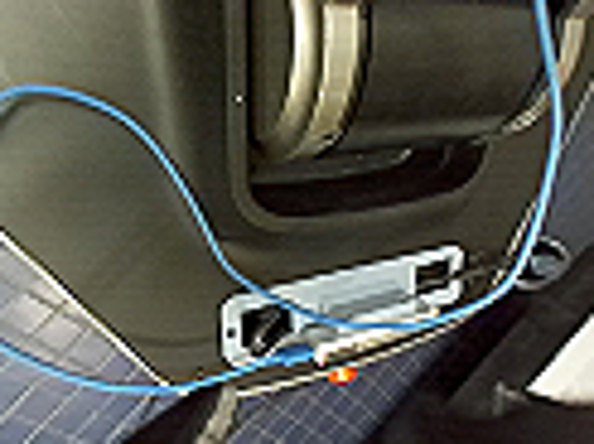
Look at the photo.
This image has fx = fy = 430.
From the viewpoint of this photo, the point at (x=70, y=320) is 23 inches away.
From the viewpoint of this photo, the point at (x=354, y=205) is 12 inches away.
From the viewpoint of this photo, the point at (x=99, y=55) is 9 inches away.
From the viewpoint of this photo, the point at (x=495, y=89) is 9 inches away.
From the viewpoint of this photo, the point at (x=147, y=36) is 9 inches away.
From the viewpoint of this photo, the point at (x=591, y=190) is 45 inches away.
